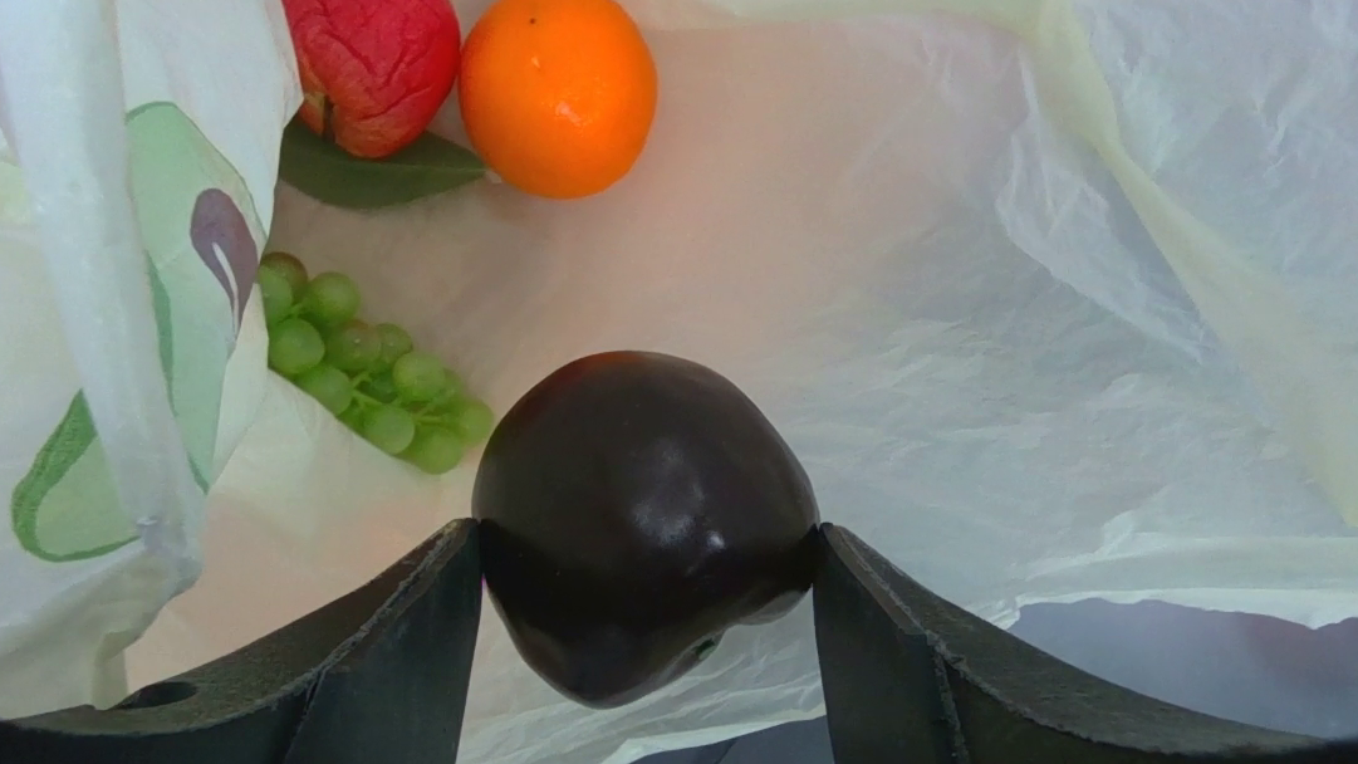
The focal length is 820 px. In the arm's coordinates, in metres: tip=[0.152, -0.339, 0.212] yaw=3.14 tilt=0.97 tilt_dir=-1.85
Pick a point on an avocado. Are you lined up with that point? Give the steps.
Avocado: at (645, 520)
Where the gripper would land, going straight down: (649, 546)
Offset right in the image ~ -0.007 m
Offset up in the image ~ 0.006 m
Image right, in the arm's axes = (cos(yaw), sin(yaw)) = (cos(3.14), sin(3.14)) = (-1.000, 0.002)
Image up, in the arm's axes = (-sin(yaw), cos(yaw)) = (-0.002, -1.000)
Move = offset right * image right + offset up * image up = -0.007 * (-1.000, 0.002) + 0.006 * (-0.002, -1.000) = (0.007, -0.006) m
Goal = tip + move = (0.152, -0.339) + (0.007, -0.006) = (0.159, -0.345) m
Distance to move = sqrt(0.007**2 + (-0.006)**2) = 0.009 m
Lined up (within 0.02 m)? 0.009 < 0.02, so yes
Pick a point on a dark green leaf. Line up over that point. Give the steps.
Dark green leaf: at (376, 172)
Where the gripper would land, going straight down: (649, 546)
Offset right in the image ~ -0.042 m
Offset up in the image ~ 0.129 m
Image right, in the arm's axes = (cos(yaw), sin(yaw)) = (cos(3.14), sin(3.14)) = (-1.000, 0.002)
Image up, in the arm's axes = (-sin(yaw), cos(yaw)) = (-0.002, -1.000)
Move = offset right * image right + offset up * image up = -0.042 * (-1.000, 0.002) + 0.129 * (-0.002, -1.000) = (0.042, -0.129) m
Goal = tip + move = (0.152, -0.339) + (0.042, -0.129) = (0.194, -0.468) m
Distance to move = sqrt(0.042**2 + (-0.129)**2) = 0.136 m
Lined up to begin with (within 0.02 m)? 0.136 >= 0.02, so no
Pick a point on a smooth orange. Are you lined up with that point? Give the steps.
Smooth orange: at (558, 86)
Where the gripper would land, going straight down: (649, 546)
Offset right in the image ~ 0.017 m, after correcting for the viewing angle (in raw pixels, the point is left of the landing spot)
Offset up in the image ~ 0.151 m
Image right, in the arm's axes = (cos(yaw), sin(yaw)) = (cos(3.14), sin(3.14)) = (-1.000, 0.002)
Image up, in the arm's axes = (-sin(yaw), cos(yaw)) = (-0.002, -1.000)
Move = offset right * image right + offset up * image up = 0.017 * (-1.000, 0.002) + 0.151 * (-0.002, -1.000) = (-0.017, -0.151) m
Goal = tip + move = (0.152, -0.339) + (-0.017, -0.151) = (0.135, -0.490) m
Distance to move = sqrt((-0.017)**2 + (-0.151)**2) = 0.152 m
Lined up (within 0.02 m)? 0.152 >= 0.02, so no
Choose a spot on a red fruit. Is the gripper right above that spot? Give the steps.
Red fruit: at (373, 54)
Where the gripper would land, going straight down: (649, 546)
Offset right in the image ~ -0.045 m
Offset up in the image ~ 0.155 m
Image right, in the arm's axes = (cos(yaw), sin(yaw)) = (cos(3.14), sin(3.14)) = (-1.000, 0.002)
Image up, in the arm's axes = (-sin(yaw), cos(yaw)) = (-0.002, -1.000)
Move = offset right * image right + offset up * image up = -0.045 * (-1.000, 0.002) + 0.155 * (-0.002, -1.000) = (0.045, -0.155) m
Goal = tip + move = (0.152, -0.339) + (0.045, -0.155) = (0.197, -0.494) m
Distance to move = sqrt(0.045**2 + (-0.155)**2) = 0.161 m
Lined up (within 0.02 m)? 0.161 >= 0.02, so no
